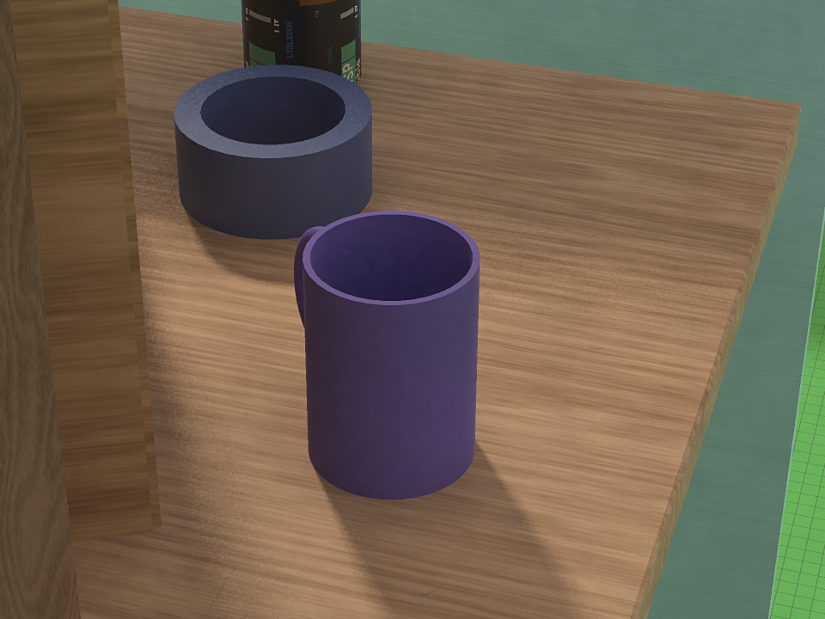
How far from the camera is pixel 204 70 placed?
119.8cm

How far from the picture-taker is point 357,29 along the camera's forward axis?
1.155m

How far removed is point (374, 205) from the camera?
1.068 metres

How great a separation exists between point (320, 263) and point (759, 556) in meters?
0.801

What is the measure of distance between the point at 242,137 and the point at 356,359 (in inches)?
12.06

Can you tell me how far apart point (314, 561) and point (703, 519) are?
2.570 ft

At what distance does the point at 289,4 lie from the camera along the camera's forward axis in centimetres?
112.0

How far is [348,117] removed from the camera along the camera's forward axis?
1.049 meters

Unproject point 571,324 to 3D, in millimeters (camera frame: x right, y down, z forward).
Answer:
(77, 7, 975)

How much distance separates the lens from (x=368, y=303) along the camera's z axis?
31.83 inches

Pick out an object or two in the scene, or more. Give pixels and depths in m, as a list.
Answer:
- mug (389,352): 0.821 m

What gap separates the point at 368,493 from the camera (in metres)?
0.863

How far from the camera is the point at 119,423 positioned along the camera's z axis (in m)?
0.810

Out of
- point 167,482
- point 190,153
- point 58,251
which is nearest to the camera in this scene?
point 58,251

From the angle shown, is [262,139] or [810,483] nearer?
[262,139]

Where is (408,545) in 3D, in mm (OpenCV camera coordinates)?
(-2, 98, 838)

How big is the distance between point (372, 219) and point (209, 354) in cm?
13.1

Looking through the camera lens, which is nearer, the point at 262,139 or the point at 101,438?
the point at 101,438
